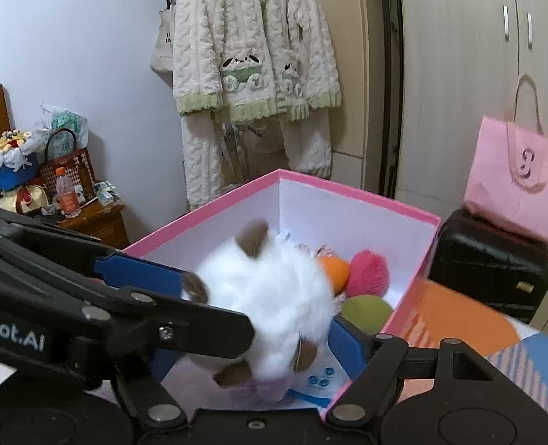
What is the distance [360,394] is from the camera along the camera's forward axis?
6.1 centimetres

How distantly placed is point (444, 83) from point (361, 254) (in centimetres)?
72.1

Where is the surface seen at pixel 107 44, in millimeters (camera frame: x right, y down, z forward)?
(-669, -764, 1016)

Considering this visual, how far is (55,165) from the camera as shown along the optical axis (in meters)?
0.941

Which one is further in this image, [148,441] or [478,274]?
[478,274]

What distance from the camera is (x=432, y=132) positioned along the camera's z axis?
2.703ft

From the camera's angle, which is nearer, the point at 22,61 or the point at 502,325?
the point at 502,325

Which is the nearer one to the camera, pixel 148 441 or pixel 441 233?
pixel 148 441

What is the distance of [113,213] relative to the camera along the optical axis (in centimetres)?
93.9

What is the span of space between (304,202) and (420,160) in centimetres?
68.0

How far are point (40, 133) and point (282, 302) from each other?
3.821 ft

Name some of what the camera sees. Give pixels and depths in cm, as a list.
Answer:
- toy (269, 297): 12.5 cm

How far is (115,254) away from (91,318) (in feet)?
0.329

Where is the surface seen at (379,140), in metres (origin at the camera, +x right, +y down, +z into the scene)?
(0.408, -0.321, 1.141)

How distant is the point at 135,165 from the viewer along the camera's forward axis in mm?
1317

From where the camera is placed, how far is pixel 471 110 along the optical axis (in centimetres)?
71.7

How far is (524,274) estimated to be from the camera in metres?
0.583

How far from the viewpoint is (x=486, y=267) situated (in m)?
0.655
